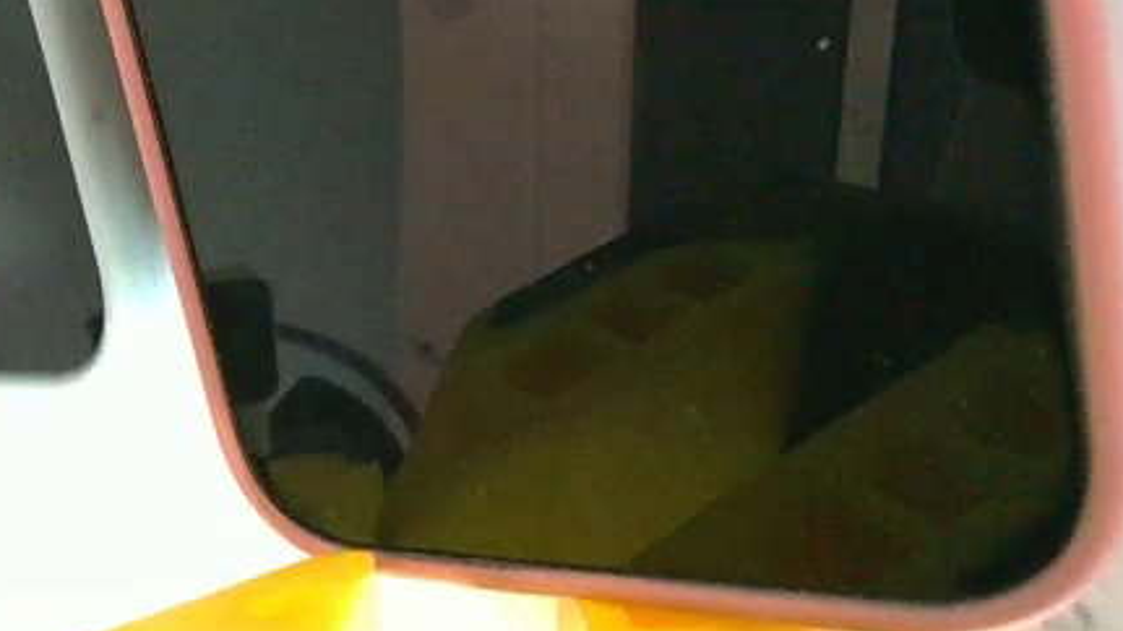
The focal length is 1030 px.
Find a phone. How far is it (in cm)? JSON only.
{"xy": [631, 254], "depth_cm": 7.8}
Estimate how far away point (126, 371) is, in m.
0.107
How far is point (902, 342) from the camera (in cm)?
6.9
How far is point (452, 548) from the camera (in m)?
0.084
